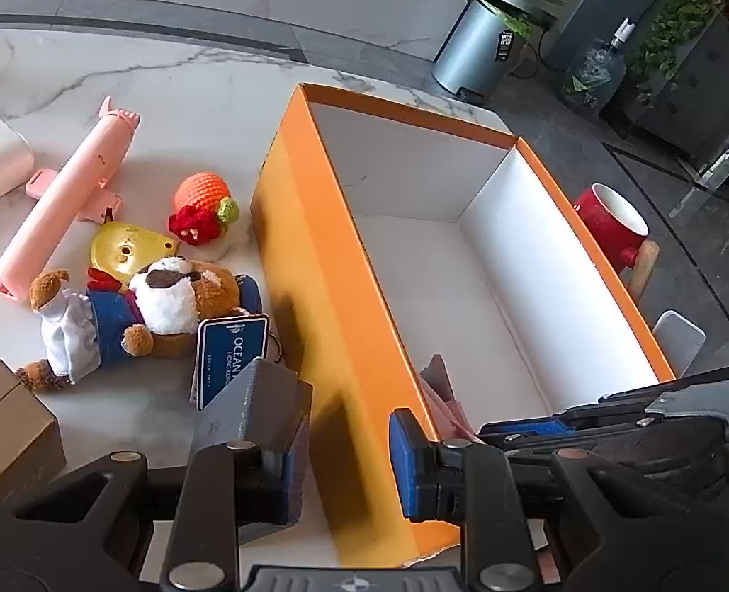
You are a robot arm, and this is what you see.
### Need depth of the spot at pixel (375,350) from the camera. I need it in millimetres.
approx. 239 mm

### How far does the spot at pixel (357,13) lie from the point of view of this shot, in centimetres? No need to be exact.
approx. 173 cm

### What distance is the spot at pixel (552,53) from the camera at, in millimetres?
approx. 2410 mm

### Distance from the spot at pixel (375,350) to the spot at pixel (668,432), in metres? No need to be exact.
approx. 0.13 m

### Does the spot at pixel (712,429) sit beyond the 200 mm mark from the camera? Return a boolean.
false

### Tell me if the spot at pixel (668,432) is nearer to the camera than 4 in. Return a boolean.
false

